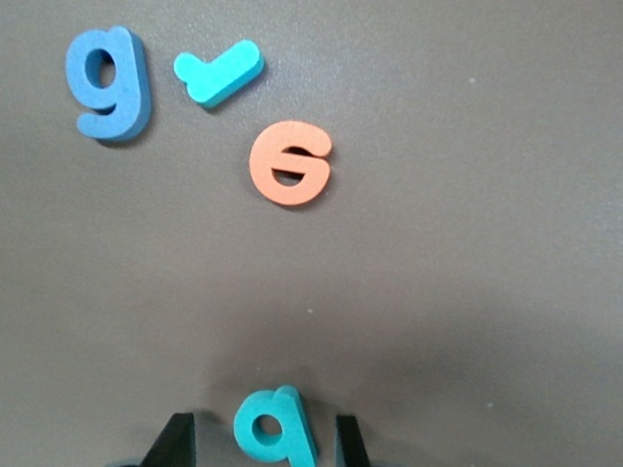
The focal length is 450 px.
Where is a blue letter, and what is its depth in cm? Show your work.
Location: (121, 104)
Edge pixels: (99, 29), (117, 140)
Span in pixels = sqrt((117 - 99)^2 + (140 - 29)^2) = 112 px
Real span ≈ 3.4 cm
Distance from the camera = focal length * real span / span in pixels = 450 * 3.4 / 112 = 13.7 cm
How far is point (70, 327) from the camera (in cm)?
16.4
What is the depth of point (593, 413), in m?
0.15
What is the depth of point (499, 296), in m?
0.15
